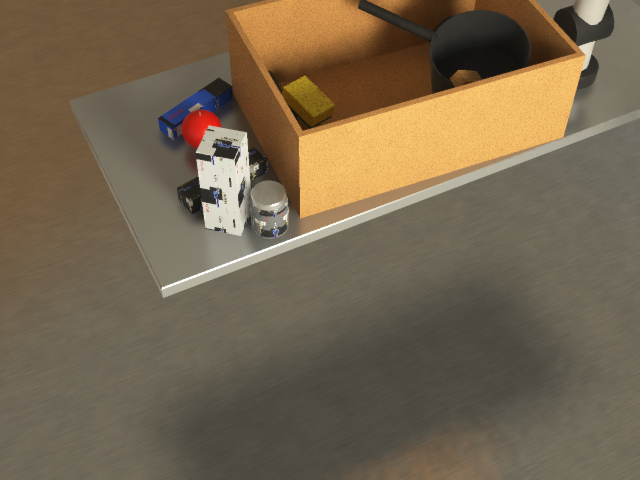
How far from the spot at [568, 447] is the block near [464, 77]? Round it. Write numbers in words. ninety-nine centimetres
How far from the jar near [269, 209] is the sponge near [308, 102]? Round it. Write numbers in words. thirty centimetres
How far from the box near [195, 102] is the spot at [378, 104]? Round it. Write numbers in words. forty centimetres
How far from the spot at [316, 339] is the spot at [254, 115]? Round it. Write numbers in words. seventy-four centimetres
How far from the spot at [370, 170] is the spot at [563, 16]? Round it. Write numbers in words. fifty-seven centimetres
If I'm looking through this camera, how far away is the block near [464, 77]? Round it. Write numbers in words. one hundred eighty-six centimetres
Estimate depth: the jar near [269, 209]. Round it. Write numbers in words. one hundred seventy-nine centimetres
